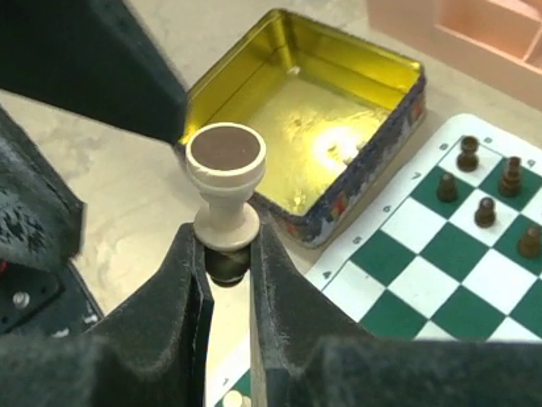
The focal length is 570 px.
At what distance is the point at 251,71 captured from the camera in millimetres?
557

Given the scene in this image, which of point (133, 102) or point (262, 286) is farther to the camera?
point (133, 102)

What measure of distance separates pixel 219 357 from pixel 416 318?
148 millimetres

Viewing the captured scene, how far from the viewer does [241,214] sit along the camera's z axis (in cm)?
12.7

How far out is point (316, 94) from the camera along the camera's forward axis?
539 mm

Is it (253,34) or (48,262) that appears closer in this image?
(48,262)

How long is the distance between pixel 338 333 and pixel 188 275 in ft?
0.112

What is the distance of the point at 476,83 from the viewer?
20.05 inches

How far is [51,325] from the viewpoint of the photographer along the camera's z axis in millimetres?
474

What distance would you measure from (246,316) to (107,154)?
0.230 metres

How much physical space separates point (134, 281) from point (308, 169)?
17.7 cm

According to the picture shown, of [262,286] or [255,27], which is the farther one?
[255,27]

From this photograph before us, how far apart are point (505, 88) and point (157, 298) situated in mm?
469

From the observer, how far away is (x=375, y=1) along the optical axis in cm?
53.5

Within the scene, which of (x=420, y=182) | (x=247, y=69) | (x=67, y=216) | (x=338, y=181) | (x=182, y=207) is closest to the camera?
(x=67, y=216)

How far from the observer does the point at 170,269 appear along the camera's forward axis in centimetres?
10.9

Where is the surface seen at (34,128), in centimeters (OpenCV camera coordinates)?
(-25.8, -8.2, 60.5)

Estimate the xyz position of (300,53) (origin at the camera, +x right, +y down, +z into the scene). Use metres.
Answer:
(0.028, -0.147, 0.559)

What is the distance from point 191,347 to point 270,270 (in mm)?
37

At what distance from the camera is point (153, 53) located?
0.118m

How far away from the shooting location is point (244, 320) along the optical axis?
446 millimetres

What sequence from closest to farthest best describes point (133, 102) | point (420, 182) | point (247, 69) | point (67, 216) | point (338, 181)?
point (67, 216) < point (133, 102) < point (338, 181) < point (420, 182) < point (247, 69)

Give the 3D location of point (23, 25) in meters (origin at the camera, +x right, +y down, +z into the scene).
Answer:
(-0.054, -0.039, 0.120)
